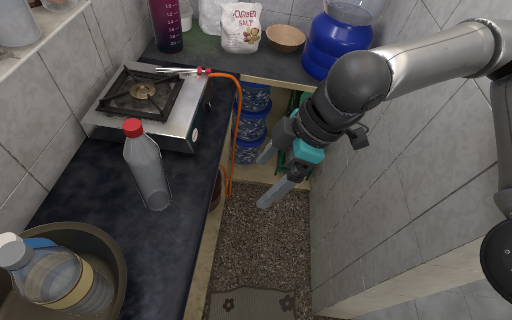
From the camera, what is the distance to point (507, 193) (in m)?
0.298

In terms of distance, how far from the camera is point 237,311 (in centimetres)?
128.4

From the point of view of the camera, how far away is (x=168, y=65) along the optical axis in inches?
42.22

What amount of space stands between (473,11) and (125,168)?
3.086ft

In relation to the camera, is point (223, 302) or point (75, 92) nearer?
point (75, 92)

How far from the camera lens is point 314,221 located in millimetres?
1526

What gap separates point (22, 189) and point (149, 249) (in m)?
0.317

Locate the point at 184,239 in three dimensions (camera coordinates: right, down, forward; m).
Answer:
(-0.179, 0.199, 0.663)

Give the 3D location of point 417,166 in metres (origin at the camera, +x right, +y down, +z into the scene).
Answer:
(0.420, 0.017, 0.689)

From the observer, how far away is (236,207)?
161.8 cm

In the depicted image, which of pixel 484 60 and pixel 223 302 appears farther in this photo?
pixel 223 302

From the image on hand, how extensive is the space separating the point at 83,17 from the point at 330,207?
1.187m

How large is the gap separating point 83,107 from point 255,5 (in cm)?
78.8

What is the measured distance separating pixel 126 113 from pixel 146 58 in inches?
17.06

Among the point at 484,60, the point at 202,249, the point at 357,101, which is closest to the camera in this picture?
the point at 357,101

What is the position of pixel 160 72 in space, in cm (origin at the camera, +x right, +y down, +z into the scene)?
(-32.5, -29.8, 90.3)

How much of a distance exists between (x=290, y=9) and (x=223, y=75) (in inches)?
21.24

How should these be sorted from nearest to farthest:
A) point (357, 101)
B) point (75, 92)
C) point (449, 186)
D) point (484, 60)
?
point (357, 101), point (484, 60), point (449, 186), point (75, 92)

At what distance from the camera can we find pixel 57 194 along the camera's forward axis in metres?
0.692

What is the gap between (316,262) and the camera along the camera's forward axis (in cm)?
137.5

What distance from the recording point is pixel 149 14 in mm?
1112

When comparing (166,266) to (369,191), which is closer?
(166,266)

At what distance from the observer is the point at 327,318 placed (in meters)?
1.318
